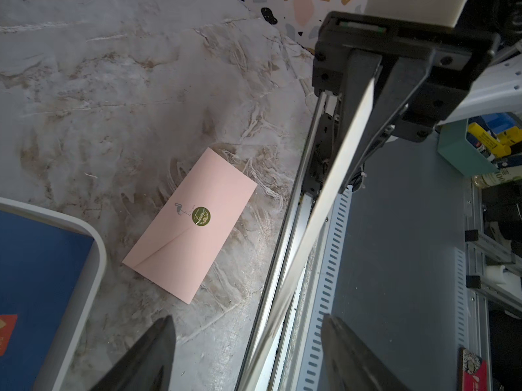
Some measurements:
Q1. If this photo were flipped vertically, would the pink envelope appear on the right or left side of the gripper?
A. right
B. left
A1. B

Q2. Which way should the wrist camera pan, right or left, to bring the pink envelope to the middle of the image?
A. right
B. left
A2. B

